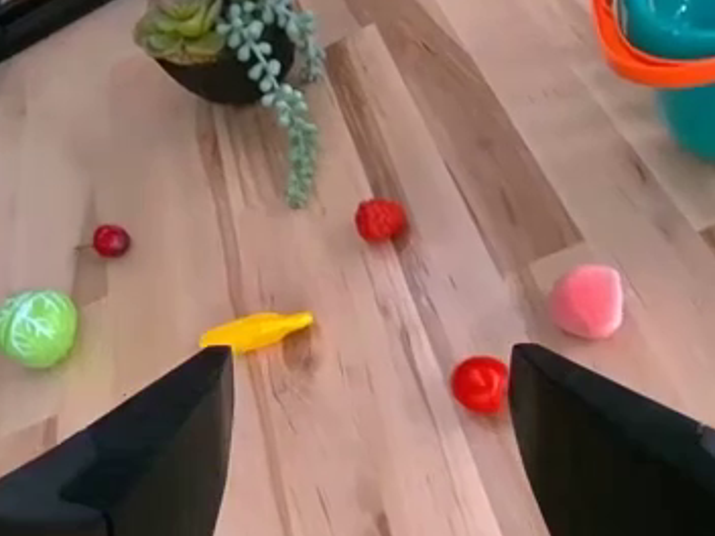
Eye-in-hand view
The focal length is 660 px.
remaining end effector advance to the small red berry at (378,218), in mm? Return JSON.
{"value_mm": 239}
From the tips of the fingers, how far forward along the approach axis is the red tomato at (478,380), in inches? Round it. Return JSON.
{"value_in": 6}
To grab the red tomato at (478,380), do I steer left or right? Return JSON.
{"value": "right"}
